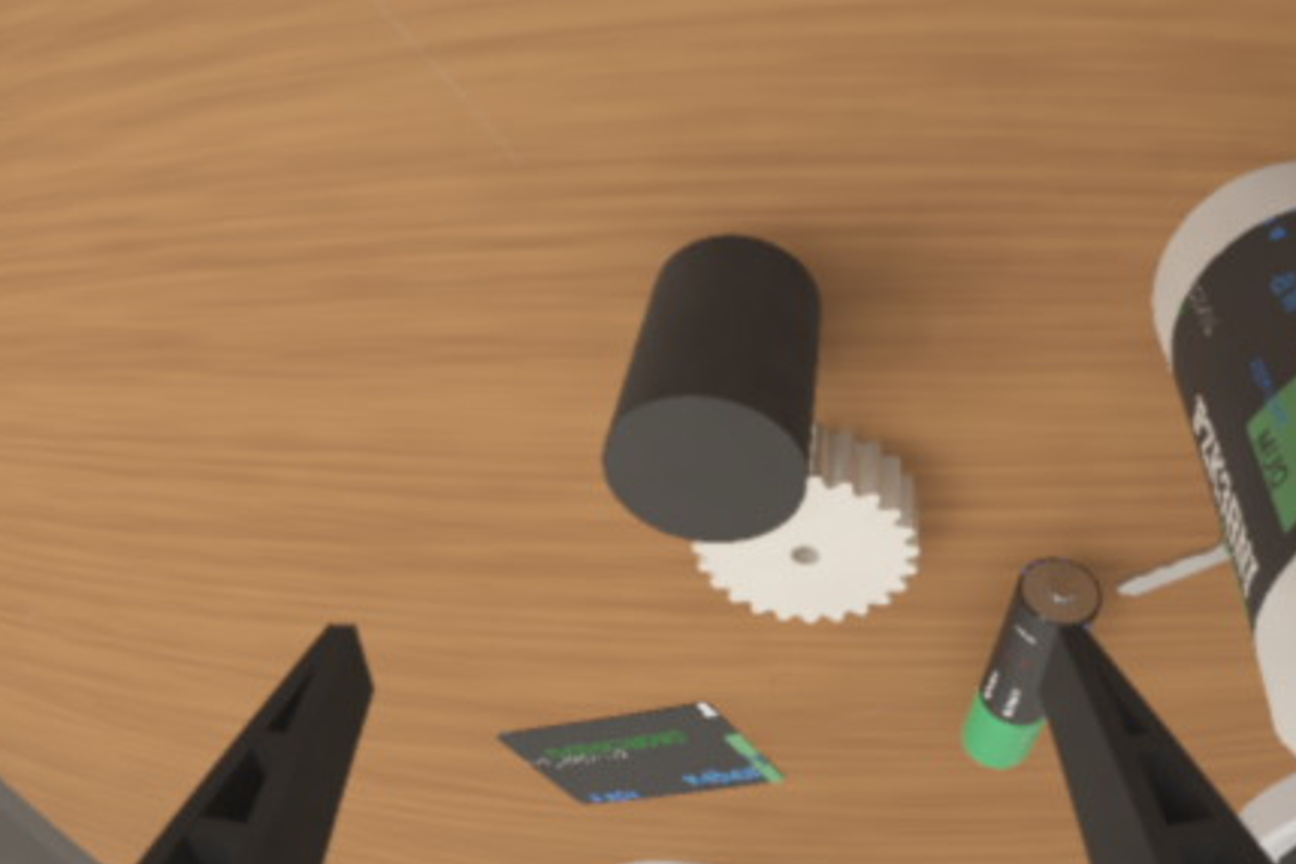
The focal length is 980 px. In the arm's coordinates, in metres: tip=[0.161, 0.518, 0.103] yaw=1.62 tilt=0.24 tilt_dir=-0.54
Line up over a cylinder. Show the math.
Cylinder: at (720, 394)
Spot straight below the gripper: (778, 216)
Offset right in the picture ≈ -0.005 m
Offset up in the picture ≈ -0.005 m
Picture right, in the arm's axes = (cos(yaw), sin(yaw)) = (cos(1.62), sin(1.62)) = (-0.049, 0.999)
Picture up, in the arm's axes = (-sin(yaw), cos(yaw)) = (-0.999, -0.049)
Move = offset right × picture right + offset up × picture up = -0.005 × (-0.049, 0.999) + (-0.005) × (-0.999, -0.049) = (0.005, -0.005) m
Target = tip + move = (0.161, 0.518) + (0.005, -0.005) = (0.166, 0.513) m
Length of the move = √(0.005² + (-0.005)²) = 0.007 m
Already lined up (within 0.02 m)? 0.007 < 0.02, so yes
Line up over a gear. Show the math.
Gear: at (829, 539)
Spot straight below the gripper: (778, 216)
Offset right in the picture ≈ 0.016 m
Offset up in the picture ≈ -0.068 m
Picture right, in the arm's axes = (cos(yaw), sin(yaw)) = (cos(1.62), sin(1.62)) = (-0.049, 0.999)
Picture up, in the arm's axes = (-sin(yaw), cos(yaw)) = (-0.999, -0.049)
Move = offset right × picture right + offset up × picture up = 0.016 × (-0.049, 0.999) + (-0.068) × (-0.999, -0.049) = (0.067, 0.019) m
Target = tip + move = (0.161, 0.518) + (0.067, 0.019) = (0.228, 0.537) m
Length of the move = √(0.067² + 0.019²) = 0.070 m
Already lined up (within 0.02 m)? 0.070 ≥ 0.02, so no
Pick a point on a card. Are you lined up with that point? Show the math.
Card: at (644, 753)
Spot straight below the gripper: (778, 216)
Offset right in the picture ≈ -0.033 m
Offset up in the picture ≈ -0.205 m
Picture right, in the arm's axes = (cos(yaw), sin(yaw)) = (cos(1.62), sin(1.62)) = (-0.049, 0.999)
Picture up, in the arm's axes = (-sin(yaw), cos(yaw)) = (-0.999, -0.049)
Move = offset right × picture right + offset up × picture up = -0.033 × (-0.049, 0.999) + (-0.205) × (-0.999, -0.049) = (0.206, -0.023) m
Target = tip + move = (0.161, 0.518) + (0.206, -0.023) = (0.367, 0.495) m
Length of the move = √(0.206² + (-0.023)²) = 0.207 m
Lined up (within 0.02 m)? 0.207 ≥ 0.02, so no
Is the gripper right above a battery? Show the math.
Battery: at (1022, 660)
Spot straight below the gripper: (778, 216)
Offset right in the picture ≈ 0.066 m
Offset up in the picture ≈ -0.103 m
Picture right, in the arm's axes = (cos(yaw), sin(yaw)) = (cos(1.62), sin(1.62)) = (-0.049, 0.999)
Picture up, in the arm's axes = (-sin(yaw), cos(yaw)) = (-0.999, -0.049)
Move = offset right × picture right + offset up × picture up = 0.066 × (-0.049, 0.999) + (-0.103) × (-0.999, -0.049) = (0.100, 0.071) m
Target = tip + move = (0.161, 0.518) + (0.100, 0.071) = (0.261, 0.589) m
Length of the move = √(0.100² + 0.071²) = 0.123 m
Lined up (within 0.02 m)? 0.123 ≥ 0.02, so no
